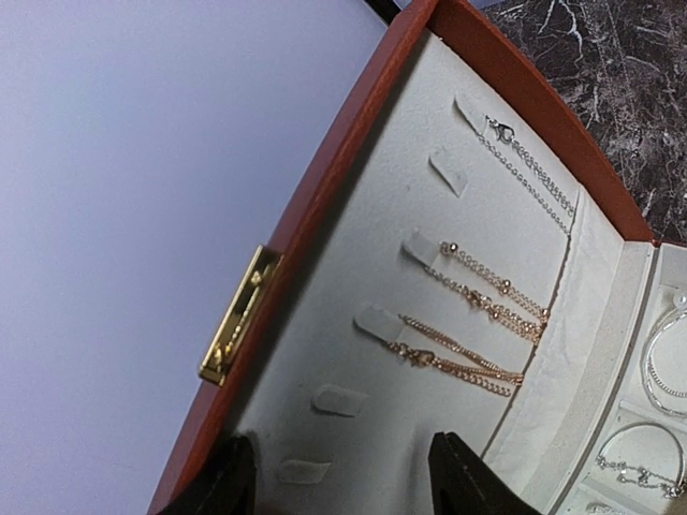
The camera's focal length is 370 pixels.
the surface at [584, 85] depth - 27.5cm.
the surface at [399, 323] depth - 10.9cm.
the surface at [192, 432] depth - 7.9cm.
